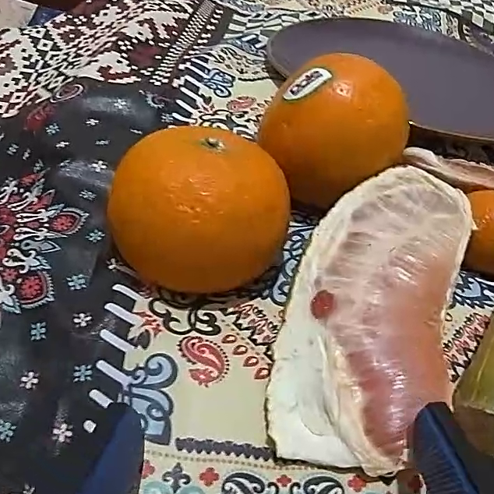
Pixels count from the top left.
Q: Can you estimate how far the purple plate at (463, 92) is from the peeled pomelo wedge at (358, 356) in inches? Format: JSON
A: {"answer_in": 9.5}
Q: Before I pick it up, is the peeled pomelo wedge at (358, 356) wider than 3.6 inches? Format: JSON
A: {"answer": false}
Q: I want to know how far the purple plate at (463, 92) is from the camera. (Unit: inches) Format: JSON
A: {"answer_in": 11.4}
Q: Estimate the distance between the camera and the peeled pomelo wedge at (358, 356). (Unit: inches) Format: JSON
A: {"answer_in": 5.2}
